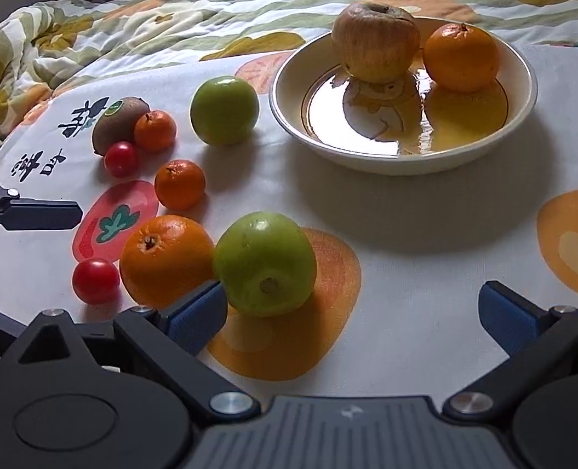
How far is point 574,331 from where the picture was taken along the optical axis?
0.233 ft

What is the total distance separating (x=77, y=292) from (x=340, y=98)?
0.799 ft

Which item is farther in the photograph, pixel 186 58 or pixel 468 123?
pixel 186 58

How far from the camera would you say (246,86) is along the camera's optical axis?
293mm

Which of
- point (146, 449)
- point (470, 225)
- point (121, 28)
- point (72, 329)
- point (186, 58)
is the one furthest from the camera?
point (121, 28)

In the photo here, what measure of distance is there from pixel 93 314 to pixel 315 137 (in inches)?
7.84

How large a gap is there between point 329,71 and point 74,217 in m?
0.241

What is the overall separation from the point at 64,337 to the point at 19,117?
113.9cm

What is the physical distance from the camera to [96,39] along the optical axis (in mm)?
1071

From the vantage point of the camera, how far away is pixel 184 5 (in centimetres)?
108.2

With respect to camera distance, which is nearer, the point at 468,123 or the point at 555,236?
the point at 555,236

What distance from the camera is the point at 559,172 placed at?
0.224m

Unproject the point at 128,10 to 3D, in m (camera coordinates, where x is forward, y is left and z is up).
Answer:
(1.106, 0.549, 0.699)

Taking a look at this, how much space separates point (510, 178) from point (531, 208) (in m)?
0.027

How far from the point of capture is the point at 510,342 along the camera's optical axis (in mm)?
102

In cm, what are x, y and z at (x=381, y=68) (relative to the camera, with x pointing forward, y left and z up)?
(28.4, -6.8, 12.5)

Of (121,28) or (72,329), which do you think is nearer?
(72,329)

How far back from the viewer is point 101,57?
3.387ft

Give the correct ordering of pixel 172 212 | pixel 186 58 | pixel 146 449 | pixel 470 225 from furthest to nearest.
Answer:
pixel 186 58 > pixel 172 212 > pixel 470 225 > pixel 146 449

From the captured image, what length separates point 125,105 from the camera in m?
0.335

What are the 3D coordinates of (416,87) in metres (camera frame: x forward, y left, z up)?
(0.300, -0.101, 0.117)

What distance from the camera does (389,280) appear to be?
0.215m

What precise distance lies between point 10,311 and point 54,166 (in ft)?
0.560
